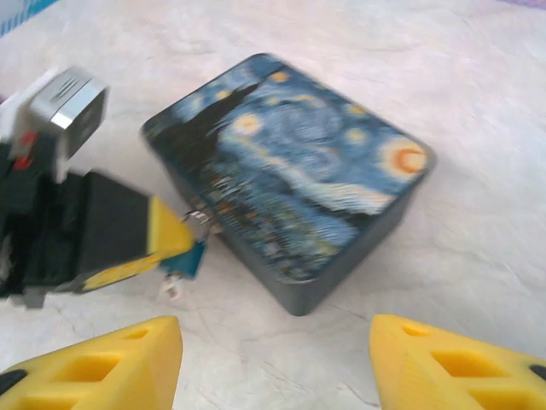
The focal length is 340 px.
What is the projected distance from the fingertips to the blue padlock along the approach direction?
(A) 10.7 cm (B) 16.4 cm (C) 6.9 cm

A

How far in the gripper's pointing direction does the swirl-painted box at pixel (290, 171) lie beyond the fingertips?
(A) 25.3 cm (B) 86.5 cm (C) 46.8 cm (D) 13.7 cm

D

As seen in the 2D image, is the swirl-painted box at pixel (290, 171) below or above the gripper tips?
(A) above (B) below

A

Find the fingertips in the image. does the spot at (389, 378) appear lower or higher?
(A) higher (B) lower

B

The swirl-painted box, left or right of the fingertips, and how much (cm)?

1.2 cm to the right

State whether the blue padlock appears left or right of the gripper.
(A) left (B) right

A

